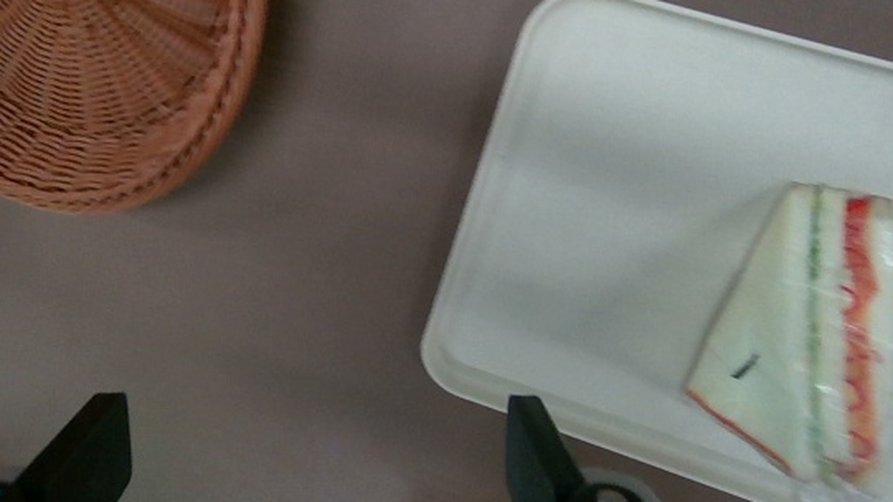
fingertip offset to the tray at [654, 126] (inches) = right by 6.5, up by 2.3, forward by 7.6
